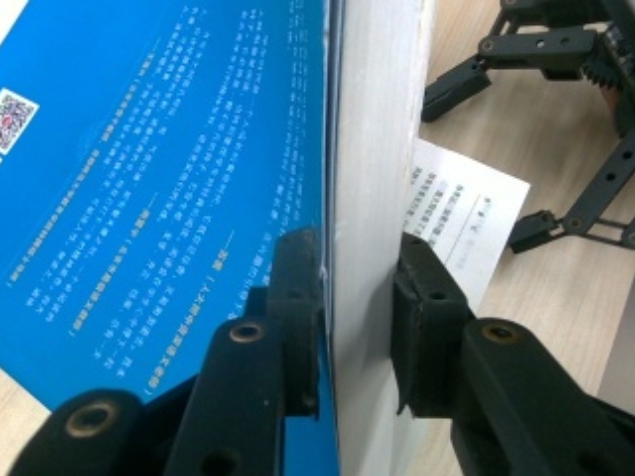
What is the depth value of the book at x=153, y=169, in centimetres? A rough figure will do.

about 23 centimetres

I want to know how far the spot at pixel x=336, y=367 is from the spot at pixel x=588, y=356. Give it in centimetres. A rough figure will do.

about 20 centimetres

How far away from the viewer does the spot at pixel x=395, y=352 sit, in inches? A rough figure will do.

about 4 inches

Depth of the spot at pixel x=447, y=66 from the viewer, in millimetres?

about 263 millimetres

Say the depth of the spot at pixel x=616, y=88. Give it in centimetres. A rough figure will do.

about 20 centimetres

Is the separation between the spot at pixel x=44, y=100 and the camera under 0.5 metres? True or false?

true

